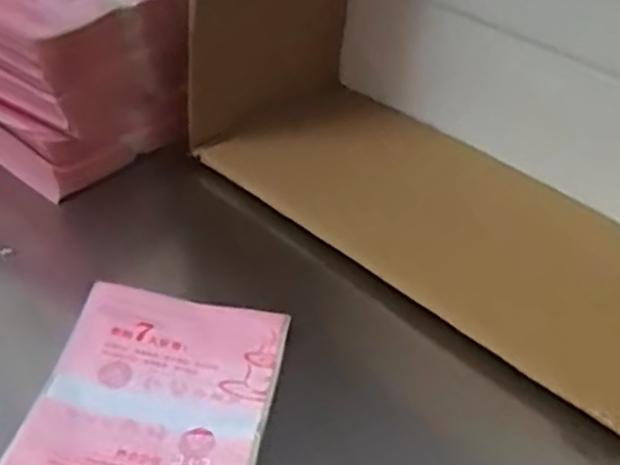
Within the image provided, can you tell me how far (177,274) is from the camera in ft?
1.79

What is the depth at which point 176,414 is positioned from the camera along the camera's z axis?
40.3 centimetres

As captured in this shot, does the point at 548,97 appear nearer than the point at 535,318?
No

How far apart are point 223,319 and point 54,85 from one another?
19.0 cm

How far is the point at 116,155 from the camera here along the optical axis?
547mm

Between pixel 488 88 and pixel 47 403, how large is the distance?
1.780 feet

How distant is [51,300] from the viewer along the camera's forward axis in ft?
1.95

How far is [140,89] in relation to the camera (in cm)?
53.7

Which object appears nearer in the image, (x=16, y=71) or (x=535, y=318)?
(x=16, y=71)

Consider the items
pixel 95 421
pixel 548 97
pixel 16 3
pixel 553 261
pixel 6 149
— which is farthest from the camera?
pixel 548 97

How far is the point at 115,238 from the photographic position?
543 millimetres

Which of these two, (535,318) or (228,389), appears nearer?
(228,389)

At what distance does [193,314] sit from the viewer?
0.45m

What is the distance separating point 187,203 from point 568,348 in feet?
1.18

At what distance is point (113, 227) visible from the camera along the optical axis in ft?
1.77

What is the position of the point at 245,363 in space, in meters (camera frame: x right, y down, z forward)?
(-0.038, 0.076, 0.428)

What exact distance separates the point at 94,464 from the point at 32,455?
0.103 feet

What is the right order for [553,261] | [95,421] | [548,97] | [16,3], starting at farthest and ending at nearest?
[548,97]
[553,261]
[16,3]
[95,421]

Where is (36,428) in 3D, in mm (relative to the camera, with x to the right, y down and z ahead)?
(-142, 102, 372)

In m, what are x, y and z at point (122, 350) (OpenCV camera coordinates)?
(-0.110, 0.069, 0.427)

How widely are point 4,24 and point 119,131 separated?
4.93 inches

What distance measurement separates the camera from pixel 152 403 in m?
0.41

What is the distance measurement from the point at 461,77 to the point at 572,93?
0.12m
